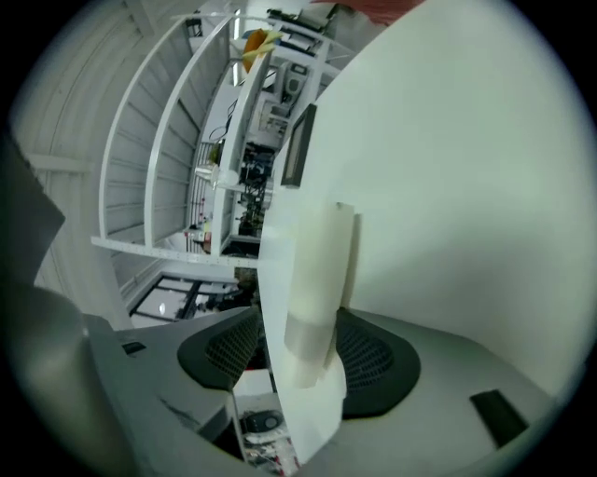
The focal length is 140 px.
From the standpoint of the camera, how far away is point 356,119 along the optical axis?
3.80 inches

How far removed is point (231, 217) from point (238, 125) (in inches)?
31.73

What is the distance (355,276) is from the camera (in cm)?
9.4

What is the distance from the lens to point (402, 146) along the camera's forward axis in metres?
0.061

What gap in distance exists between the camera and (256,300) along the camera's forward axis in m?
3.152

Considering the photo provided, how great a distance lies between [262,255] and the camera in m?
0.591

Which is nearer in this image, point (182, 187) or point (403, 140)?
point (403, 140)

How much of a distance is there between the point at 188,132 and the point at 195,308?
468.4cm

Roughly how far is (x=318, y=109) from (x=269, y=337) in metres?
0.514

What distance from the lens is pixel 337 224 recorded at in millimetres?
88

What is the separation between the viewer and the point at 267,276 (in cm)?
44.0

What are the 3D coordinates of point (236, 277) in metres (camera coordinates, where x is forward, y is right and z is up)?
(4.513, -2.161, -1.343)

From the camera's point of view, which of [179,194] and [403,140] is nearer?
[403,140]

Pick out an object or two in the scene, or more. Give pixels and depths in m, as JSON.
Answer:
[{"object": "roll", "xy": [312, 279], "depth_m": 0.087}]

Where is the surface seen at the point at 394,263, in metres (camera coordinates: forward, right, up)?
(0.067, 0.051, -0.014)

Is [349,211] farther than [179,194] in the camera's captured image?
No

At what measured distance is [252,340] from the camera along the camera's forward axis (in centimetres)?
9.1

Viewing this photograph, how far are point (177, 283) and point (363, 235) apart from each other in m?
6.089
